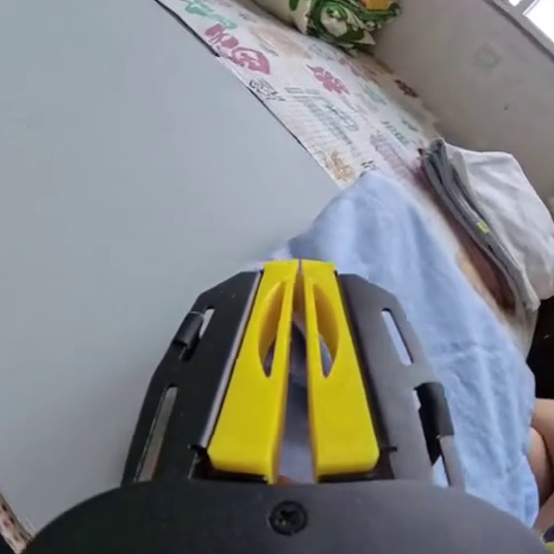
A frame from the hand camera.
Input: Taking the surface at (115, 196) as the closer one, how much farther is the surface at (354, 89)? [cm]
Output: The range offset of the surface at (354, 89) beyond the surface at (115, 196) is 69.2 cm.
Input: What's the camera's distance to the surface at (392, 94)? [cm]
Output: The surface at (392, 94) appears at a camera distance of 130.5 cm.
Input: What's the difference between how far the surface at (537, 226) is and how far the surface at (140, 50) is from the camera? [cm]
Output: Measured from the camera, the surface at (537, 226) sits behind the surface at (140, 50) by 24.0 cm.
Input: is the camera less than 80 cm away from the surface at (553, 489)
Yes or no?
Output: Yes.
